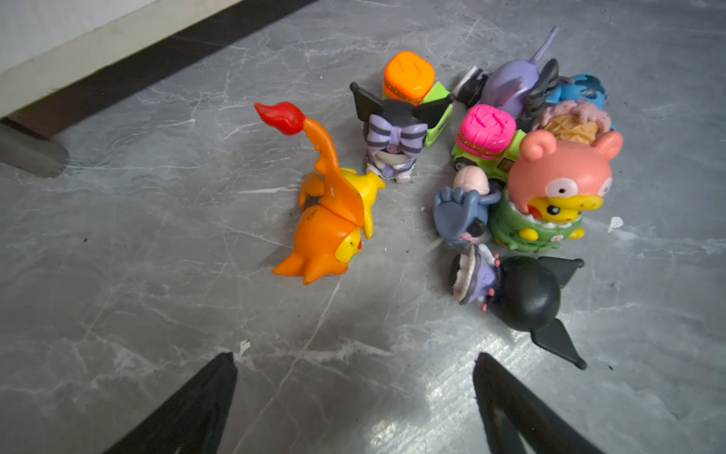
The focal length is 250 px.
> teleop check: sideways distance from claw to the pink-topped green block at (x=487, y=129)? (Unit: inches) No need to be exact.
3 inches to the right.
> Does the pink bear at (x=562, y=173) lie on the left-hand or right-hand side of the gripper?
It's right for the pink bear at (x=562, y=173).
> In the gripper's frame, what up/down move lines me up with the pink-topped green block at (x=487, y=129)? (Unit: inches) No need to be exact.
It's 3 inches up.
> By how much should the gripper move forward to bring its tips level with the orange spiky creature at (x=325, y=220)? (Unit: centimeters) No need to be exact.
About 6 centimeters.
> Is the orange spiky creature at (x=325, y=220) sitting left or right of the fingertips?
Easy: left.
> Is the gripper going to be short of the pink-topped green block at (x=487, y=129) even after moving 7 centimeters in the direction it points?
yep
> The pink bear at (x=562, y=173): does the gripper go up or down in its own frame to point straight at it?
The gripper should go up.
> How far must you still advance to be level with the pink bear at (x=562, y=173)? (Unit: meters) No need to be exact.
Roughly 0.05 meters ahead of the tips.
